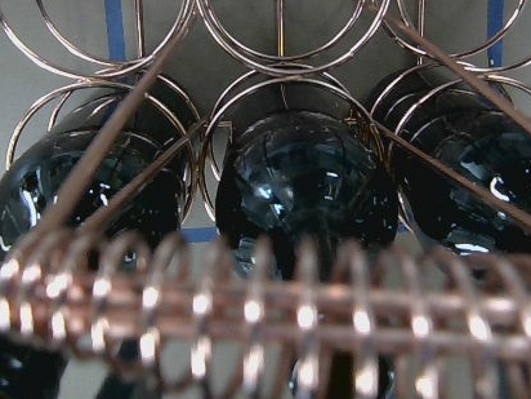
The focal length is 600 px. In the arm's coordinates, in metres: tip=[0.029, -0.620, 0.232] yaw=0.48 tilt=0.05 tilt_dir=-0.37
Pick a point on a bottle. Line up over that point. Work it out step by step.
Bottle: at (454, 127)
Going straight down, the gripper lands at: (313, 344)
Offset right in the image ≈ 0.068 m
Offset up in the image ≈ 0.044 m
Image right, in the arm's axes = (cos(yaw), sin(yaw)) = (cos(0.48), sin(0.48)) = (0.887, 0.462)
Image up, in the arm's axes = (-sin(yaw), cos(yaw)) = (-0.462, 0.887)
Move = offset right × image right + offset up × image up = 0.068 × (0.887, 0.462) + 0.044 × (-0.462, 0.887) = (0.040, 0.070) m
New position = tip + move = (0.029, -0.620) + (0.040, 0.070) = (0.069, -0.550) m
Length of the move = √(0.040² + 0.070²) = 0.081 m
Lined up before moving (within 0.02 m)? 0.081 ≥ 0.02, so no
